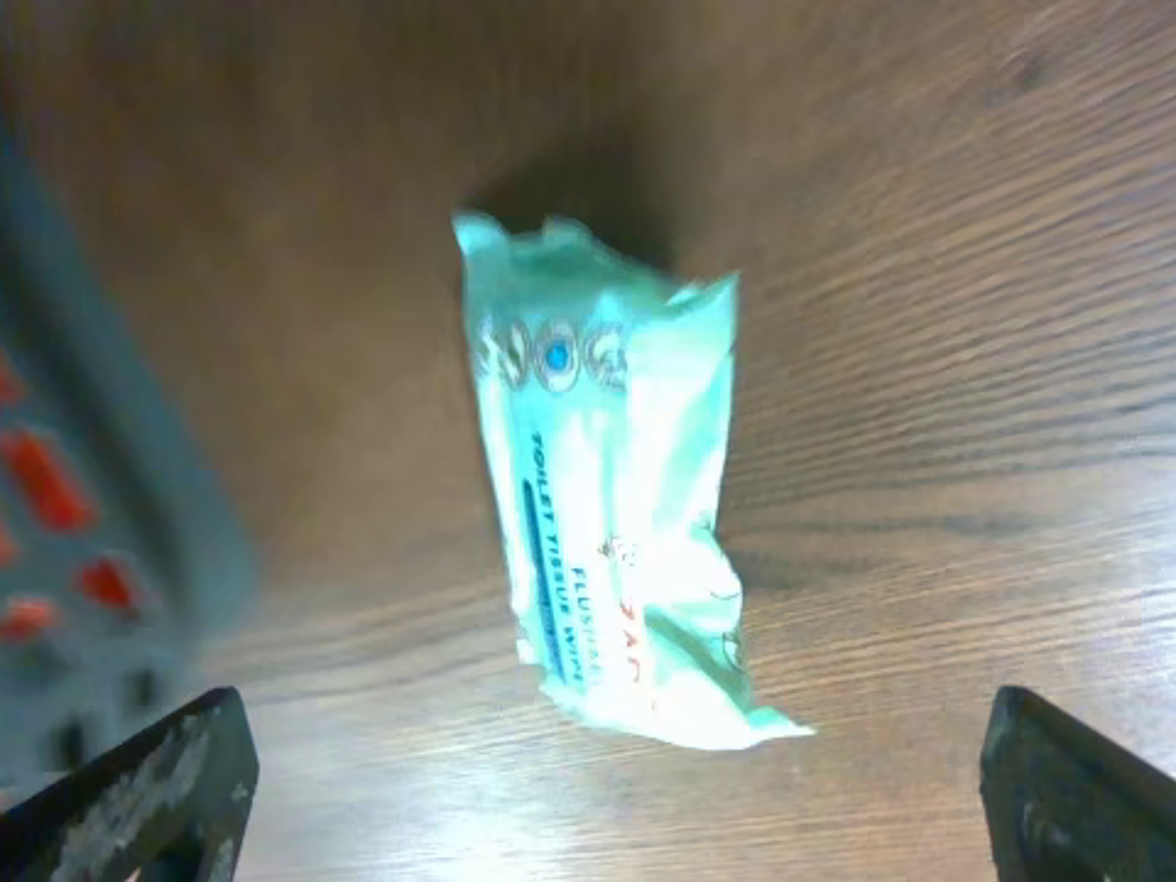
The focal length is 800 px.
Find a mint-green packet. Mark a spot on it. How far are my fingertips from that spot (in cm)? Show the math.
Where the fingertips would meet: pixel (623, 730), depth ~ 9.5 cm
Mint-green packet: pixel (601, 339), depth ~ 14.7 cm
Forward = object depth - fingertip depth = 14.7 - 9.5 = 5.2 cm
Right of the fingertips ~ -0.4 cm
Down from the fingertips ~ -5.3 cm
Straight-line distance = sqrt(forward**2 + right**2 + down**2) = sqrt(5.2**2 + (-0.4)**2 + (-5.3)**2) = 7.4 cm
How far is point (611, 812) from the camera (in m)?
0.243
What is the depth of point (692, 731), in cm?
17.4
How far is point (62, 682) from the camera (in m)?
0.185
